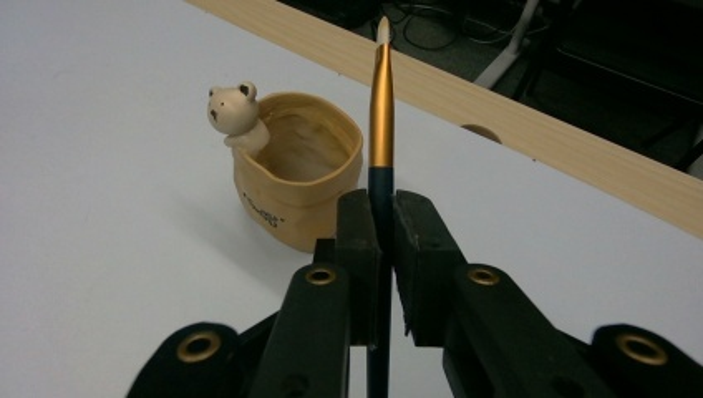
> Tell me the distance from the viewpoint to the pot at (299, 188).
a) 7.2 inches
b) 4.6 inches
a
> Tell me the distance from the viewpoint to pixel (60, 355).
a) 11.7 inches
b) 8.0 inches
b
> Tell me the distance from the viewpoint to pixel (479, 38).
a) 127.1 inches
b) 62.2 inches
b
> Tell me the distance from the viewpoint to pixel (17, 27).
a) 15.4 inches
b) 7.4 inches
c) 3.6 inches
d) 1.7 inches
a
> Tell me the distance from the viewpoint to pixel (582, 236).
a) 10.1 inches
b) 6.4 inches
a
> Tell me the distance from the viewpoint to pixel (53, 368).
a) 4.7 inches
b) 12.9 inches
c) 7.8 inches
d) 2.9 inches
c
